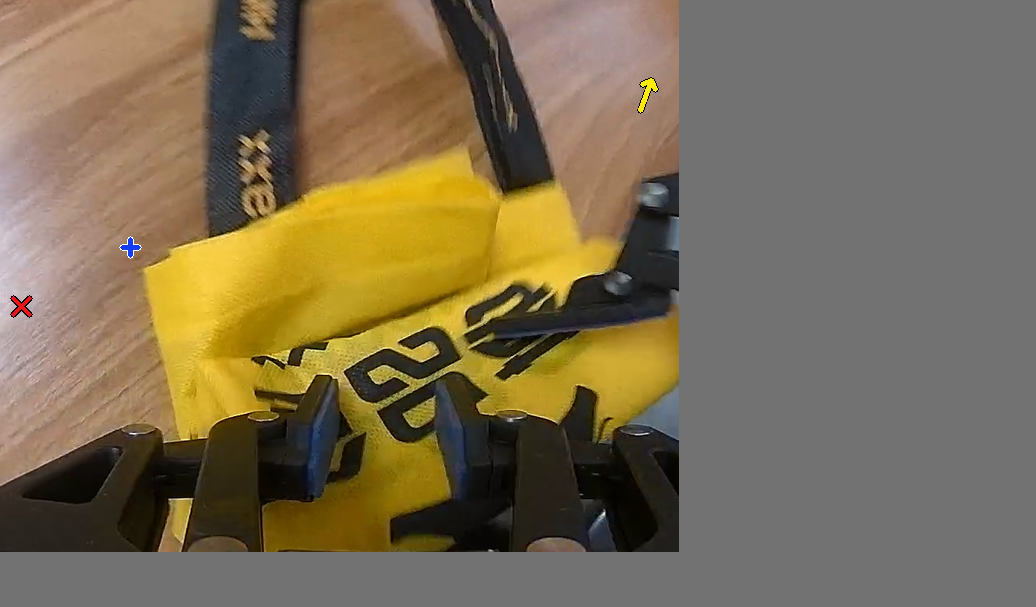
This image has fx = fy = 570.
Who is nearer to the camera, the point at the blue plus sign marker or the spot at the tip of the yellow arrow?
Between the point at the blue plus sign marker and the spot at the tip of the yellow arrow, the one closer to the camera is the point at the blue plus sign marker.
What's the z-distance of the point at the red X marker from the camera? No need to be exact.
Along the camera's viewing axis, the point at the red X marker is 0.17 m out.
